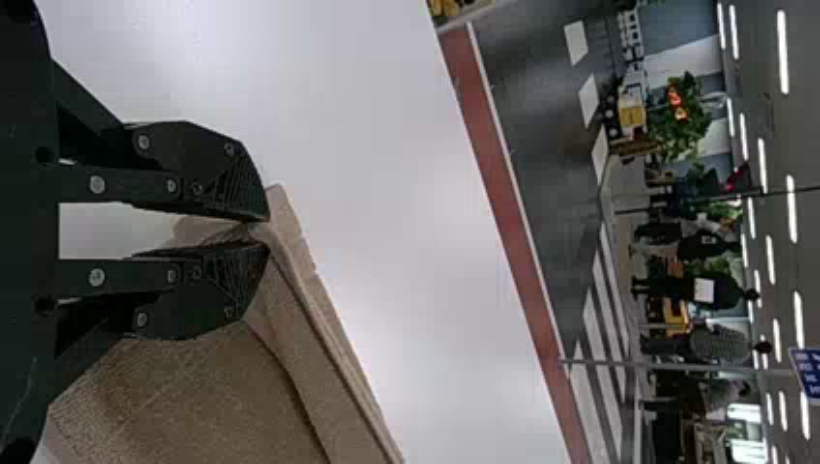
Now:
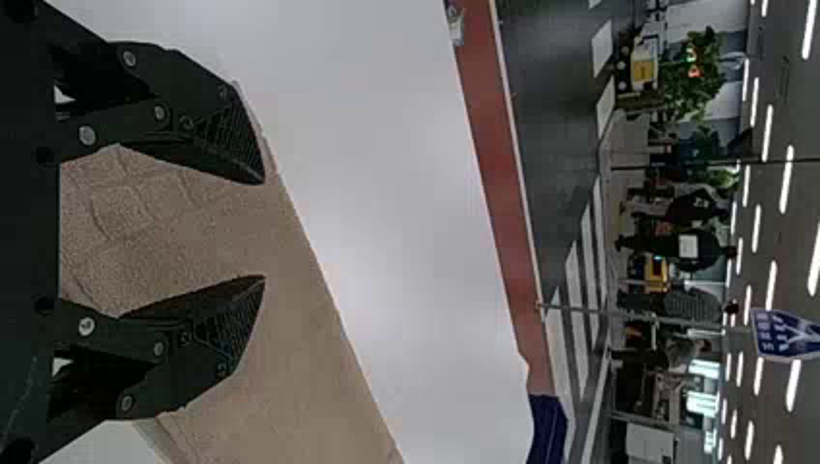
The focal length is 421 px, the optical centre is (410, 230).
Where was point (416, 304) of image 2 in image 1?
[456, 403]
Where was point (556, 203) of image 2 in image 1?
[565, 253]
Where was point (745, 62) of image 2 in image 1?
[727, 101]
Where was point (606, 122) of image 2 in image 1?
[603, 168]
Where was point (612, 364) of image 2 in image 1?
[645, 416]
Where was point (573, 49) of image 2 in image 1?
[562, 103]
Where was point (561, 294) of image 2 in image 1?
[583, 348]
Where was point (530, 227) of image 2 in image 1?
[543, 280]
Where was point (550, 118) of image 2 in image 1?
[549, 171]
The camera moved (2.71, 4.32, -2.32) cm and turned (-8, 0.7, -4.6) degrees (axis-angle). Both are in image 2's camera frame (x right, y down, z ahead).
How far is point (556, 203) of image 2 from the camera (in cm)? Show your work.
Match in image 1: (565, 253)
Lens distortion: small
Without the rotation = (565, 253) rotated by (8, -0.7, 4.6) degrees = (559, 206)
Shift in x = 559 - 556 = 3 px, too small to triangulate
Estimated depth ≈ 427.1 cm
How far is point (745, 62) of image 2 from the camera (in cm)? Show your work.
Match in image 1: (727, 101)
Lens distortion: small
Without the rotation = (727, 101) rotated by (8, -0.7, 4.6) degrees = (747, 62)
Shift in x = 747 - 745 = 2 px, too small to triangulate
Estimated depth ≈ 1014.9 cm
